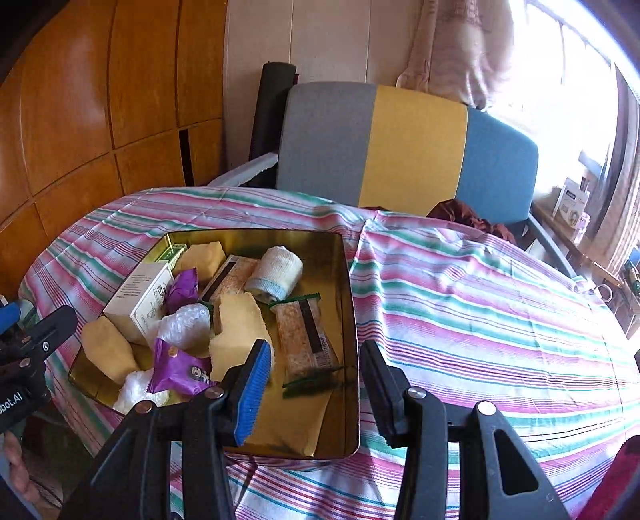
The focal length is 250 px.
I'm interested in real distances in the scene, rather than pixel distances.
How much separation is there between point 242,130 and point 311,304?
1348 mm

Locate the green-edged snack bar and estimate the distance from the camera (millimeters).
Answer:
(305, 334), 234 millimeters

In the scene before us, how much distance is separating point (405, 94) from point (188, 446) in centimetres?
107.6

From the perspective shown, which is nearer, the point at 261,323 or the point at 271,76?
the point at 261,323

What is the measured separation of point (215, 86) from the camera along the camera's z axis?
37.72 inches

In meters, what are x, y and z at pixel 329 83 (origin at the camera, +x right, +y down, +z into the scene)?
(0.060, -0.809, 0.779)

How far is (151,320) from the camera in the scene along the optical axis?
0.769 feet

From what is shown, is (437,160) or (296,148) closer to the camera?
(437,160)

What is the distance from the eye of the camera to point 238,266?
12.60 inches

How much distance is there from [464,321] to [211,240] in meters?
0.381

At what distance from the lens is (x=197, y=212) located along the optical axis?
48.8 centimetres

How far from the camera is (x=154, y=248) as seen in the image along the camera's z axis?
30.0 cm

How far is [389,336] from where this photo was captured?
0.267 meters

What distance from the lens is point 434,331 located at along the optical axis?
273 mm

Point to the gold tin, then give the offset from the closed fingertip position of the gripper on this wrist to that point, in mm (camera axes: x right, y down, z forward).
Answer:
(352,320), offset (34, 1, 94)

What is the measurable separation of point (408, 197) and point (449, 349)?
2.513ft

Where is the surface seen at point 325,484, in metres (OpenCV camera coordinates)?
(0.009, 0.164, 0.146)

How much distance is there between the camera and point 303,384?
0.682 ft

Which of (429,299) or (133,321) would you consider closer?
(133,321)
